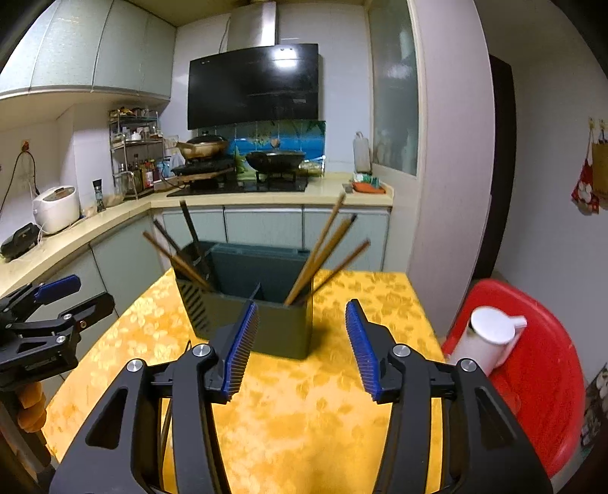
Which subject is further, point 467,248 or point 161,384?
point 467,248

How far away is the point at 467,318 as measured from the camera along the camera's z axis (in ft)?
1.90

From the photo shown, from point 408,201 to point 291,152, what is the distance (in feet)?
2.04

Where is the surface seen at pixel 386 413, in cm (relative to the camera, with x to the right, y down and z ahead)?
(11.4, 22.2, 24.4)

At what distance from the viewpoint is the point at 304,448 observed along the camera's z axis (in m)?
0.21

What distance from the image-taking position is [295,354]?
336 millimetres

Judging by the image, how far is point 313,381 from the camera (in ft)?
1.00

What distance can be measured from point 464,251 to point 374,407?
0.73m

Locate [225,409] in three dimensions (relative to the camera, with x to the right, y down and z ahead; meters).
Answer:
(-0.105, 0.219, 0.253)

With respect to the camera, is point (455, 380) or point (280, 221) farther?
point (280, 221)

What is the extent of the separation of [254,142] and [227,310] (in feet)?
4.43

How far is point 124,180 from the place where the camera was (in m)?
1.08

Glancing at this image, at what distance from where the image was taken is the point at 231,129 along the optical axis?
1365 millimetres

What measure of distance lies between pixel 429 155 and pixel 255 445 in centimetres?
81.2

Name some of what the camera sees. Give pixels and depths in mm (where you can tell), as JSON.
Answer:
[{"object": "red plastic stool", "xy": [532, 365]}, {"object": "white lidded jug", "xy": [486, 342], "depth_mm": 360}]

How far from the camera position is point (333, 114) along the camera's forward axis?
1.29 meters

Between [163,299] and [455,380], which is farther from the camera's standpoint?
[163,299]

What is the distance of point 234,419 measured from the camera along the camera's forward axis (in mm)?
240
